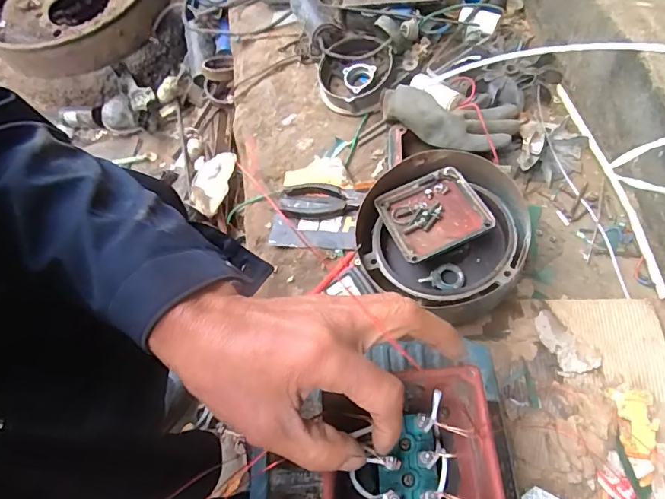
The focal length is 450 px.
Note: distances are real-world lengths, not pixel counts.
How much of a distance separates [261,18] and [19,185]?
74.3 centimetres

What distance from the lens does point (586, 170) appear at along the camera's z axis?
1.950ft

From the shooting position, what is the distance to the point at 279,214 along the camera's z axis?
69.8 centimetres

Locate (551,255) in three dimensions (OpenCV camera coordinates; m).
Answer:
(0.280, 0.008, 0.546)

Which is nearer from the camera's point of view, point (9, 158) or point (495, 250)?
point (9, 158)

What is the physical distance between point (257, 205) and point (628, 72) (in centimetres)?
53.5

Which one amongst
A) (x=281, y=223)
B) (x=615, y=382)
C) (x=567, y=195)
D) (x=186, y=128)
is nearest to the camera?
(x=615, y=382)

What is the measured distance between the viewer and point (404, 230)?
0.532 metres

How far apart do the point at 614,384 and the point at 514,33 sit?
58.4cm

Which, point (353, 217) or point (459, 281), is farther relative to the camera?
point (353, 217)

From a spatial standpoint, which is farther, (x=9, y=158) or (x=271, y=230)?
(x=271, y=230)

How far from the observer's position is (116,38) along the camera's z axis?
1.079 m

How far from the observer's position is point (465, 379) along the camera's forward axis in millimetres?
292

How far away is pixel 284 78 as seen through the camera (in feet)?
2.683

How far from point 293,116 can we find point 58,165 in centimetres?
48.0

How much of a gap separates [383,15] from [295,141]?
0.240 meters

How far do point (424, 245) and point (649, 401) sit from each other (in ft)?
0.949

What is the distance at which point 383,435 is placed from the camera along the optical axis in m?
0.258

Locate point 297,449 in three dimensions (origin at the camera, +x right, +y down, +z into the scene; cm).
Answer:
(-1.7, 10.9, 25.1)

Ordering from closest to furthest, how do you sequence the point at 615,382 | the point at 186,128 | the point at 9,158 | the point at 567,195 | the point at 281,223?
the point at 9,158 < the point at 615,382 < the point at 567,195 < the point at 281,223 < the point at 186,128

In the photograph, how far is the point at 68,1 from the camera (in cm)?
138.8

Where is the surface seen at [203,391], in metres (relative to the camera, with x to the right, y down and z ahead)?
(-0.067, 0.077, 0.257)

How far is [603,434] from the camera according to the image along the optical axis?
435 mm
